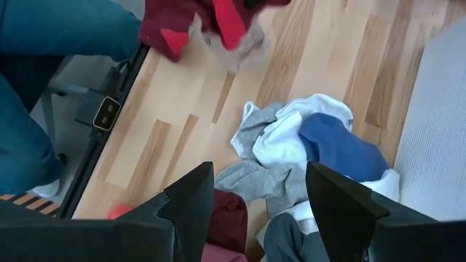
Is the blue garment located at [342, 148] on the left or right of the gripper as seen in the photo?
right

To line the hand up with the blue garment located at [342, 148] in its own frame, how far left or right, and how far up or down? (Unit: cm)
right 13.6 centimetres, then down 8.1 centimetres

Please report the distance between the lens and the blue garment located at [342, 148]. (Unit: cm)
roughly 32.7 centimetres

